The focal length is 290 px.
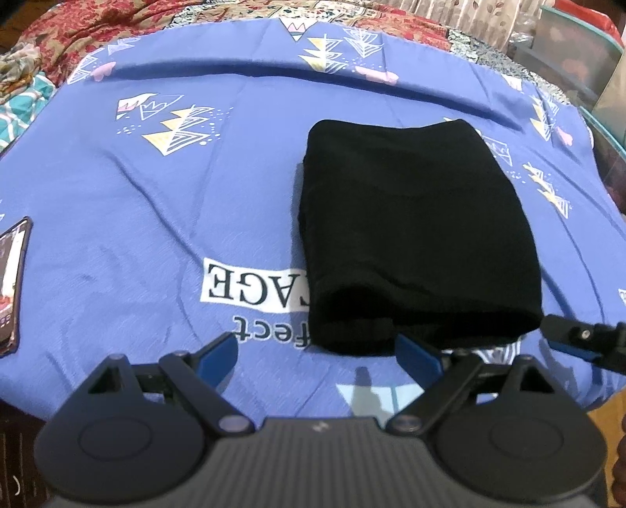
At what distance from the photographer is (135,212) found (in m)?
0.224

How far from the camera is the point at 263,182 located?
0.906 ft

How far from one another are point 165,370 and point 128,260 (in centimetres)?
16.4

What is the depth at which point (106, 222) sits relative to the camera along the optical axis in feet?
0.696

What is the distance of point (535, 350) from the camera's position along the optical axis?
0.209 m

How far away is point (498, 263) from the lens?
171mm

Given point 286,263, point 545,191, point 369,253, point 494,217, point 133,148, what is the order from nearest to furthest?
point 369,253, point 494,217, point 286,263, point 133,148, point 545,191

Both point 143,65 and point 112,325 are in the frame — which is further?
point 143,65

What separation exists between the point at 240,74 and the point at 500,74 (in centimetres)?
64.2

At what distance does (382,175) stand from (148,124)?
0.326 m

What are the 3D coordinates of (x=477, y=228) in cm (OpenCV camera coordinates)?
(10.9, -2.7, 18.0)

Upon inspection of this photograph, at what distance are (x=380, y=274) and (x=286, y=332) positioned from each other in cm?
8.3

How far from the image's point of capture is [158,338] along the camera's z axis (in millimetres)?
170

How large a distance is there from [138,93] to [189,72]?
109mm

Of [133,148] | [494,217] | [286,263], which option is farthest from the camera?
[133,148]

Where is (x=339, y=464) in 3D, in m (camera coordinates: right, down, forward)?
(0.004, 0.038, 0.047)

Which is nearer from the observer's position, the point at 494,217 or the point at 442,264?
the point at 442,264

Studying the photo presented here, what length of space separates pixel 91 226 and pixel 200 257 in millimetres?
124

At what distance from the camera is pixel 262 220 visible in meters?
0.248

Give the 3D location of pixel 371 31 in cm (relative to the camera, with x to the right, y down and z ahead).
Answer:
(11.0, -51.1, 47.1)

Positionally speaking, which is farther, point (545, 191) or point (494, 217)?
point (545, 191)

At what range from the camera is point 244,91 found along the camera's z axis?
0.400 meters

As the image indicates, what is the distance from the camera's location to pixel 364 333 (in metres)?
0.169
